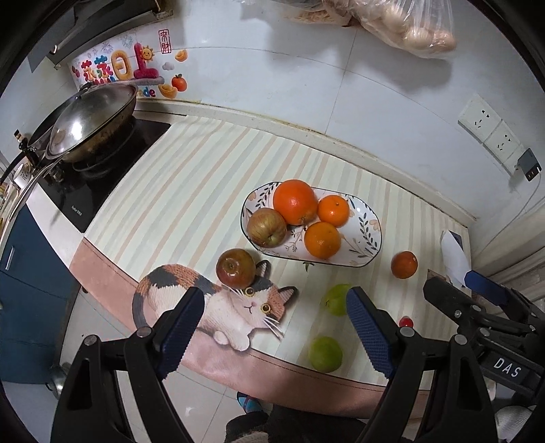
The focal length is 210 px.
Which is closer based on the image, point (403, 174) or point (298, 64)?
point (298, 64)

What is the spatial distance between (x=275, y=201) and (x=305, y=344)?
24.7 centimetres

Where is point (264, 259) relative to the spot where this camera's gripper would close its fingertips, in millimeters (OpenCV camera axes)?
(-17, 15, 236)

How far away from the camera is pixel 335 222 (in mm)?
366

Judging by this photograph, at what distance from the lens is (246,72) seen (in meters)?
0.382

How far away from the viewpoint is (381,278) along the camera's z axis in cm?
36.7

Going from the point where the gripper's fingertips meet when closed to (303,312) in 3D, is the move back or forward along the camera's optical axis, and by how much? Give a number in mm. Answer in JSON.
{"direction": "forward", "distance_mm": 200}

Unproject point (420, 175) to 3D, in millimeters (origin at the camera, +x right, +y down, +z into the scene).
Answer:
(381, -146, 432)

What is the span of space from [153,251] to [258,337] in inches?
9.84

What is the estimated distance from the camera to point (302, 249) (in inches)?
14.57

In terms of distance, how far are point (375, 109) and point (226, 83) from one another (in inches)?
14.30

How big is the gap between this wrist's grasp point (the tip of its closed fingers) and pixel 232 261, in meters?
0.184

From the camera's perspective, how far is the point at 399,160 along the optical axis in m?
0.432

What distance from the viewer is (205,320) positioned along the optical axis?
0.311m

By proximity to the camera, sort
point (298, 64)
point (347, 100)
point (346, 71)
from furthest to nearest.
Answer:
1. point (347, 100)
2. point (298, 64)
3. point (346, 71)

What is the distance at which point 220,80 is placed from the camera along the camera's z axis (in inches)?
16.51

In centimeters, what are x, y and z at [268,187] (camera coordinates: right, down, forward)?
(-1.0, -8.6, 40.5)

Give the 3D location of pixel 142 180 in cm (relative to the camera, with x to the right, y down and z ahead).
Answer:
(-31.6, -12.2, 42.1)

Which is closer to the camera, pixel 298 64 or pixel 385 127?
pixel 298 64

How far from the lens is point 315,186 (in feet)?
1.471

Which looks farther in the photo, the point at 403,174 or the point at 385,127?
the point at 403,174

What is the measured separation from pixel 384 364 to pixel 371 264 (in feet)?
1.143

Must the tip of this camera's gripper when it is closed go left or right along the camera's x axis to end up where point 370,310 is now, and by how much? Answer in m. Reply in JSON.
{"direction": "right", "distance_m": 0.046}

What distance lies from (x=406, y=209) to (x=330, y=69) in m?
0.375

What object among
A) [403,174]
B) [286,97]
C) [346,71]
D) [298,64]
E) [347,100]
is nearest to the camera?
[346,71]

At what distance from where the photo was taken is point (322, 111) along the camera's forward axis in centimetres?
41.6

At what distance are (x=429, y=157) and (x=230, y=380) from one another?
2.032 feet
